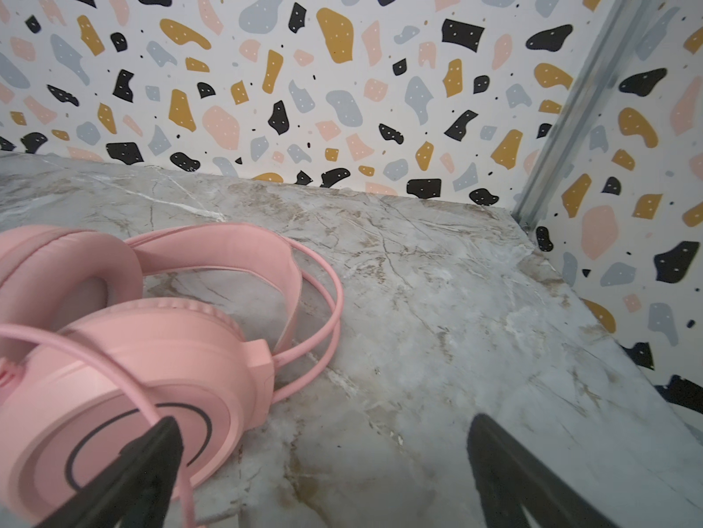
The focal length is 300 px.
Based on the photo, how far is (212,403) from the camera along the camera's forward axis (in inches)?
5.07

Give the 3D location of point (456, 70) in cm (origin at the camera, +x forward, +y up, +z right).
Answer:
(41.0, 24.4, 13.9)

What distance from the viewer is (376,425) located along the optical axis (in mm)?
197

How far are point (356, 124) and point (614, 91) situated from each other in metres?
0.322

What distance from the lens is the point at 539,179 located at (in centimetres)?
47.3

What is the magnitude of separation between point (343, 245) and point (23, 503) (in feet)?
0.949

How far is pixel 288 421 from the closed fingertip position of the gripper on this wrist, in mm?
109

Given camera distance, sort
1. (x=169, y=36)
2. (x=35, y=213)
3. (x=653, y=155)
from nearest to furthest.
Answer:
1. (x=35, y=213)
2. (x=653, y=155)
3. (x=169, y=36)

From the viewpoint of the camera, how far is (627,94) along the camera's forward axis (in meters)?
0.381

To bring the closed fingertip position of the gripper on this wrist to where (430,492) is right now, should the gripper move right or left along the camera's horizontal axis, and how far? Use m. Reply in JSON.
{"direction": "right", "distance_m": 0.054}

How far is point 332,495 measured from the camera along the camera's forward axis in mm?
164

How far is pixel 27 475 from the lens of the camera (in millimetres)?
101

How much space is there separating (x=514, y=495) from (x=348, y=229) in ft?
1.031

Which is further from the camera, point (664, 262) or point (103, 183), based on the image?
point (103, 183)

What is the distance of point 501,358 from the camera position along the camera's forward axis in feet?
0.840

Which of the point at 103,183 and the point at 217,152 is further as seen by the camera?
the point at 217,152

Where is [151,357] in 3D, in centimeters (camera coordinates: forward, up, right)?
(11.4, -3.6, -8.2)

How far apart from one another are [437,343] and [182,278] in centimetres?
23.8

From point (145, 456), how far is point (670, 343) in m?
0.435

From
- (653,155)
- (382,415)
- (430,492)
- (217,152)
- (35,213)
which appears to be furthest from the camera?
(217,152)

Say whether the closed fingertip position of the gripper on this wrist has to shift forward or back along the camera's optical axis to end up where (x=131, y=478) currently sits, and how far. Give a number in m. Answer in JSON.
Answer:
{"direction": "back", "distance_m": 0.028}

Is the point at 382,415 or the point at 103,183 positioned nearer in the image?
the point at 382,415

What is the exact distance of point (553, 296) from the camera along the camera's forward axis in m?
0.332

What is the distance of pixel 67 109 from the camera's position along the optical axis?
418 mm

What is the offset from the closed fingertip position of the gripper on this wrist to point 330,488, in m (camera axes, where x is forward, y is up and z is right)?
(0.072, -0.068, -0.003)

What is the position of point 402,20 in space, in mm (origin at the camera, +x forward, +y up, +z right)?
(378, 288, 62)

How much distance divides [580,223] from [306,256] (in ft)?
1.230
